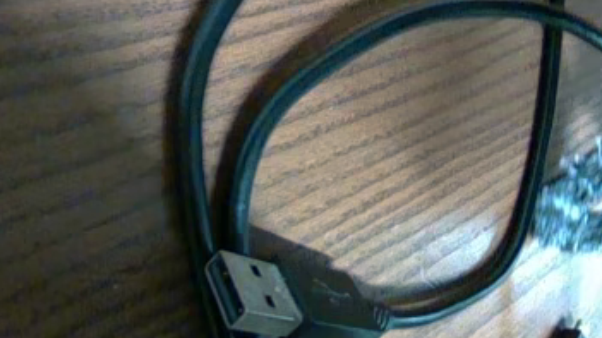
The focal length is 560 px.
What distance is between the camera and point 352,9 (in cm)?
11.0

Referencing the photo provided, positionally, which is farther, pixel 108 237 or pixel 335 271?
pixel 335 271

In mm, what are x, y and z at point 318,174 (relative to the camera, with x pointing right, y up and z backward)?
(3, -1, -107)

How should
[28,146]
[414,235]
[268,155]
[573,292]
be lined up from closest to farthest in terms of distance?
1. [28,146]
2. [268,155]
3. [414,235]
4. [573,292]

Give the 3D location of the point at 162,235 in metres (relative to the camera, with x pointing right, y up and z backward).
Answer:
(-0.022, -0.011, -0.087)

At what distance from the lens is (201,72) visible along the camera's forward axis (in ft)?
0.290

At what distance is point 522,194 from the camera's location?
158 mm

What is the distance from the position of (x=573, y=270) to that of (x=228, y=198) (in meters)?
0.139

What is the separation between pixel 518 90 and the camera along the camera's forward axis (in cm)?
15.2

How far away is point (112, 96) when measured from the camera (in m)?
0.081

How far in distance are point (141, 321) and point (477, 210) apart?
92 millimetres

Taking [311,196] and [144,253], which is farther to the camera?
[311,196]

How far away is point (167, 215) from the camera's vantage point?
0.286 ft

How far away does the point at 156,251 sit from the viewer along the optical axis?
0.086m

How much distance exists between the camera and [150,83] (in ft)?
0.277

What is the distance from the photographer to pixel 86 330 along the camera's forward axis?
80mm

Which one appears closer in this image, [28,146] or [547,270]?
[28,146]

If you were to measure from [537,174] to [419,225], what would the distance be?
0.055m

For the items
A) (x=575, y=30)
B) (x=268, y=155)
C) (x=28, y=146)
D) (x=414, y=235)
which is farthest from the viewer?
(x=575, y=30)

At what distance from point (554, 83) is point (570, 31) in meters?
0.015

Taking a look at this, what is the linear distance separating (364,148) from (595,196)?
11.6 centimetres

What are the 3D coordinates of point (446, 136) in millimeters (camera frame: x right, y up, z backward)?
(34, 8, -133)
